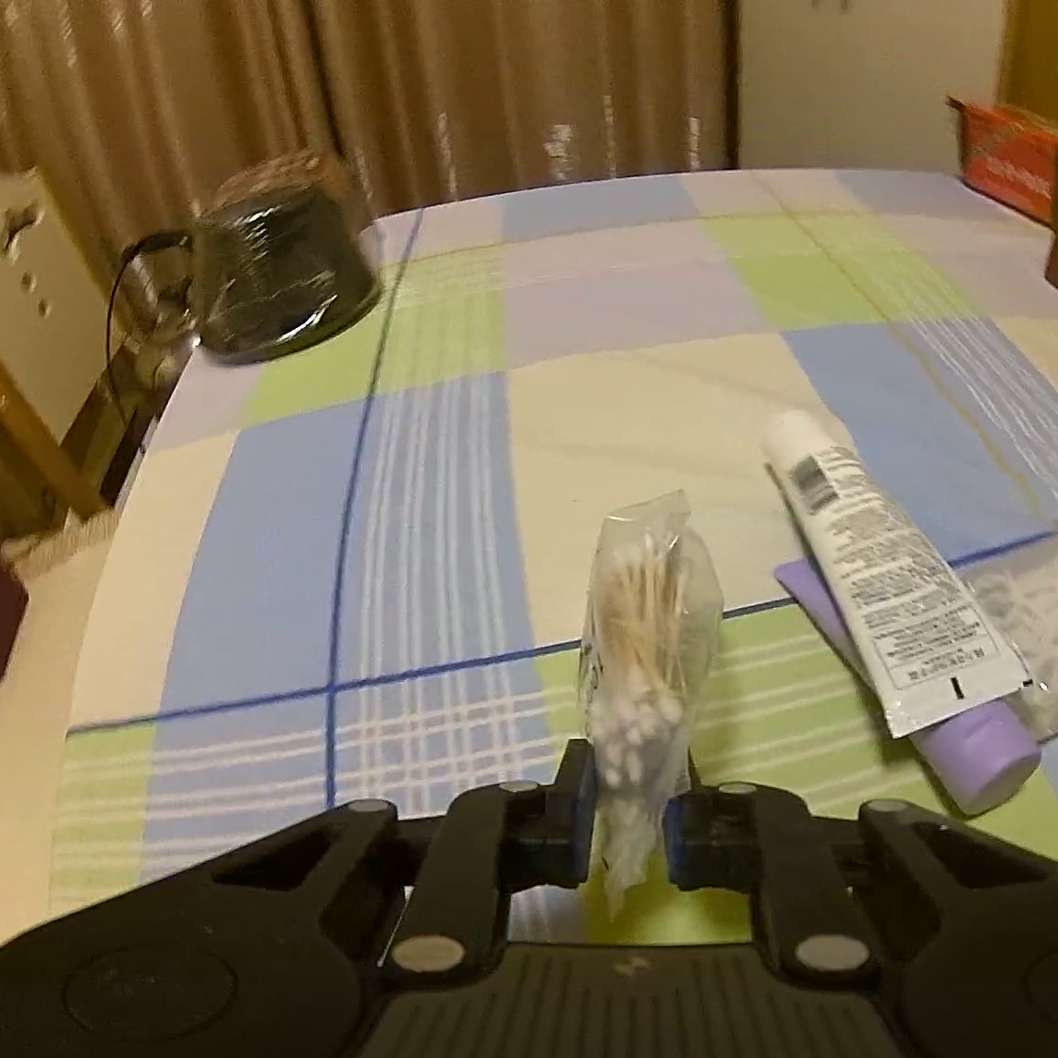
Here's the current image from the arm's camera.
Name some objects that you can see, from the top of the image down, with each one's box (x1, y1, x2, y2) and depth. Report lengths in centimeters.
brown curtain: [312, 0, 734, 212], 106.1 cm
white tube: [763, 410, 1028, 737], 18.2 cm
purple tube: [774, 560, 1040, 815], 16.4 cm

